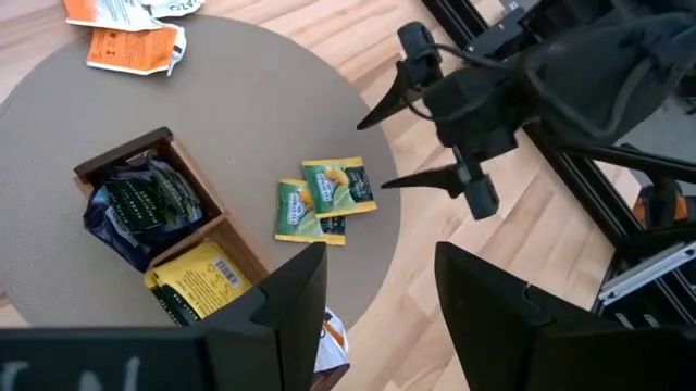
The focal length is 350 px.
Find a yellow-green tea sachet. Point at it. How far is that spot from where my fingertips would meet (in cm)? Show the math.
Where the fingertips would meet: pixel (383, 260), depth: about 11.0 cm
Yellow-green tea sachet: pixel (334, 175), depth: about 38.9 cm
Forward = object depth - fingertip depth = 38.9 - 11.0 = 27.9 cm
Right of the fingertips: about -2.8 cm
Down from the fingertips: about -4.5 cm
Distance = sqrt(forward^2 + right^2 + down^2) = sqrt(27.9^2 + (-2.8)^2 + (-4.5)^2) = 28.4 cm
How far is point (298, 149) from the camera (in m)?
0.39
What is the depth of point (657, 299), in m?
0.58
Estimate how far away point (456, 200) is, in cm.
46.8
